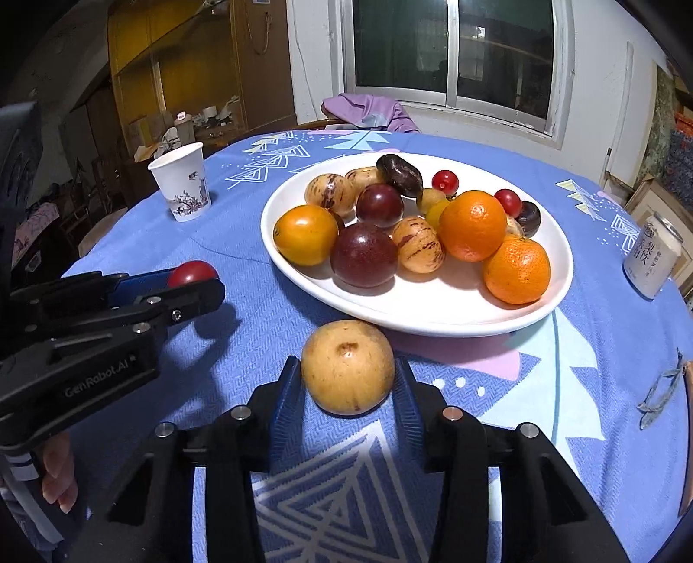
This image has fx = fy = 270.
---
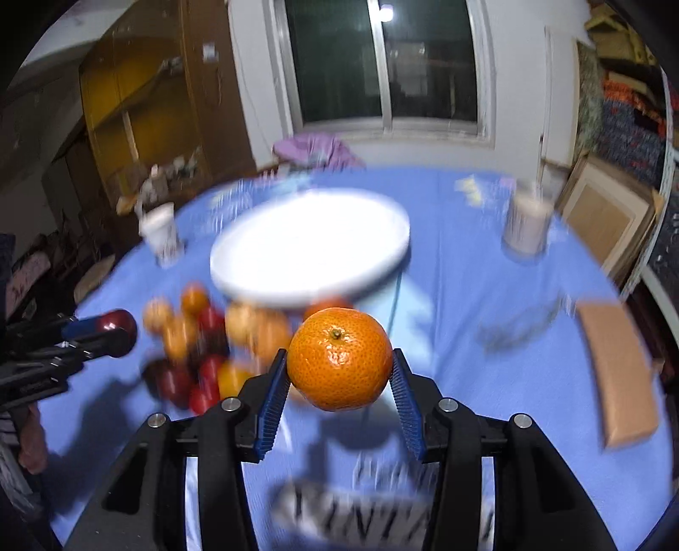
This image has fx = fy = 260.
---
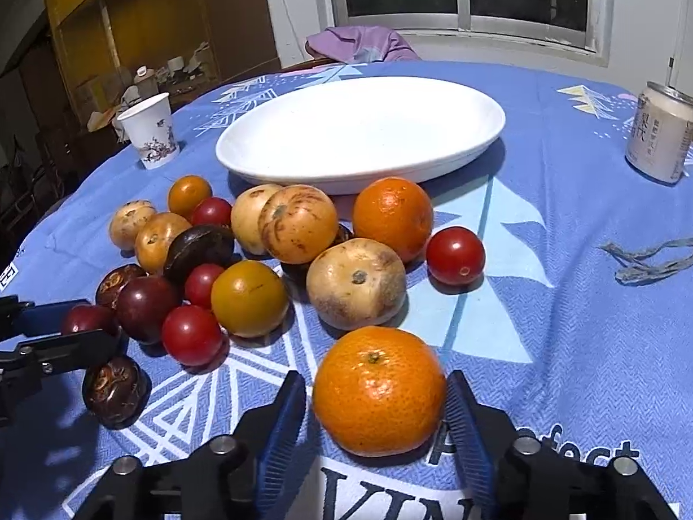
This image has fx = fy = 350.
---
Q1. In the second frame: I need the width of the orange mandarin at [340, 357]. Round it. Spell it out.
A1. five centimetres

